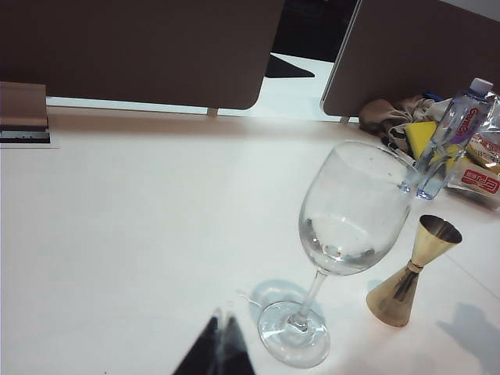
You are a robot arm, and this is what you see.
The horizontal direction the jigger must move in the image to reach the plastic bottle is right.
toward the plastic bottle, the camera-relative depth direction for the jigger: farther
the on-screen vertical direction for getting the plastic bottle to the jigger is down
